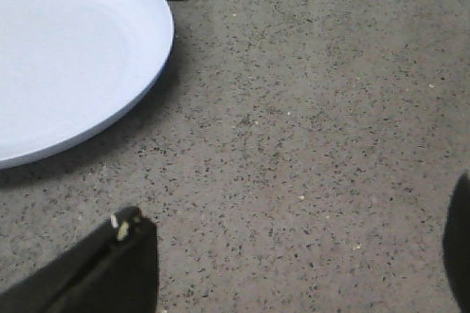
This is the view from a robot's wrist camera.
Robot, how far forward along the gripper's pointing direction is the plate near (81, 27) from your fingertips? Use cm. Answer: 28.2 cm from the fingertips.
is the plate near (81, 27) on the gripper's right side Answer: No
